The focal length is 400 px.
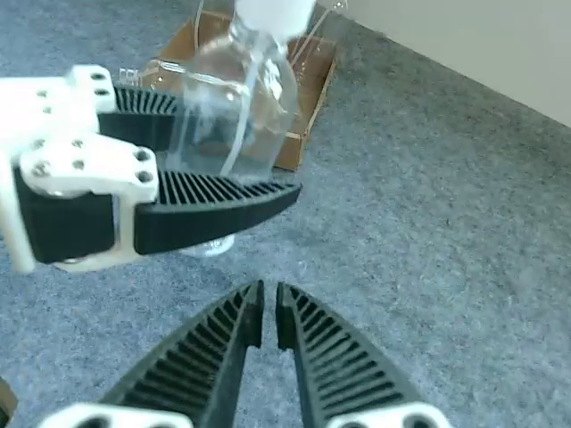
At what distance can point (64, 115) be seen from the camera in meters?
0.133

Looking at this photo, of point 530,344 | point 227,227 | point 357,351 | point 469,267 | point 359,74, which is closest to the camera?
point 357,351

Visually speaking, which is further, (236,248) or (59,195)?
(236,248)

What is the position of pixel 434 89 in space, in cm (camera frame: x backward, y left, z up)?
(-43.6, -15.0, 13.5)

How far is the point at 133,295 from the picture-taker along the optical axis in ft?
0.897

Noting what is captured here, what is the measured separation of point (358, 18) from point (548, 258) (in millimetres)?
352

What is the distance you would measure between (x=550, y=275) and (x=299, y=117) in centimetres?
25.0

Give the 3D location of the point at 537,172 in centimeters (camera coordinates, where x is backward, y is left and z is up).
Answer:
(-37.8, -22.6, 3.9)

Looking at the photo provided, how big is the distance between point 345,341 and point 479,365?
0.215 meters

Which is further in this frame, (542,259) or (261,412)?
(542,259)

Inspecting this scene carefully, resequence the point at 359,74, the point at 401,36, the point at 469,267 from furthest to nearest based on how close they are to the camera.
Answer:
the point at 401,36 > the point at 359,74 > the point at 469,267

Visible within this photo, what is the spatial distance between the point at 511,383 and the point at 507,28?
336 millimetres

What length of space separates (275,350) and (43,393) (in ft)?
0.451

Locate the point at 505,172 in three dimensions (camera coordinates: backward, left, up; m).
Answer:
(-0.374, -0.194, 0.039)

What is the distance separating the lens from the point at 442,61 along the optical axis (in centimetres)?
46.8

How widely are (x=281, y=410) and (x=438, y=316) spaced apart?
126mm

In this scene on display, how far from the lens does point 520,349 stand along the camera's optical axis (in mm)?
277

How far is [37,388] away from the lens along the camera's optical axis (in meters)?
0.235

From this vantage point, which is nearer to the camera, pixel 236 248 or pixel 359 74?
pixel 236 248

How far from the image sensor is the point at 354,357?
9.3 centimetres

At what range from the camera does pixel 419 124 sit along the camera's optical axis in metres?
0.401

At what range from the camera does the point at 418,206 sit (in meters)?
0.341

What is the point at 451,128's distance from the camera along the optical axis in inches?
15.83
